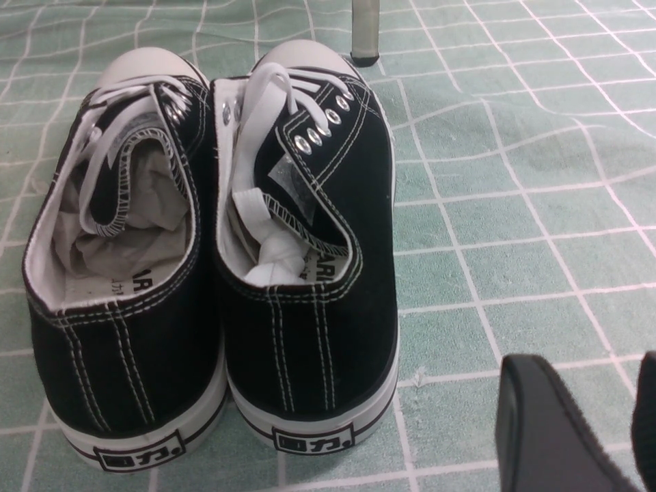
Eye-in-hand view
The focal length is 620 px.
Q: How much more remote from the camera is the surface at (x=59, y=148) than the surface at (x=284, y=407)? [centimeters]
A: Approx. 20.3 centimeters
Q: between the surface at (x=562, y=401) and the surface at (x=364, y=465) which is further from camera
A: The surface at (x=364, y=465)
Q: Let me know the depth of the surface at (x=348, y=36). [centimeters]
A: Approx. 51.0 centimeters
